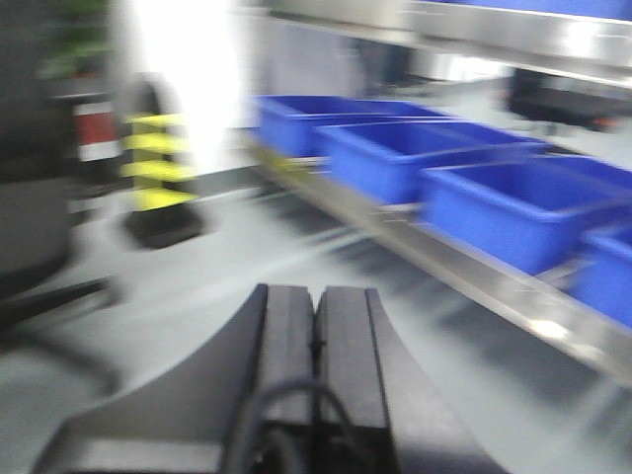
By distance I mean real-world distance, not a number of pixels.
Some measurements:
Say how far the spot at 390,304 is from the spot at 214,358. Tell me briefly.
About 1.59 metres, straight-line.
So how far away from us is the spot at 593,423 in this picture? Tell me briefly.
About 1.23 metres from the camera.
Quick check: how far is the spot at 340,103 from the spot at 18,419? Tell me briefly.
Close to 1.57 metres.
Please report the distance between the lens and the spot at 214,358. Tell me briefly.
0.09 metres.
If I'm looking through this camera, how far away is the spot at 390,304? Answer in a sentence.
It's 1.63 metres away.
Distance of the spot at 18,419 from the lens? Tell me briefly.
About 1.21 metres.
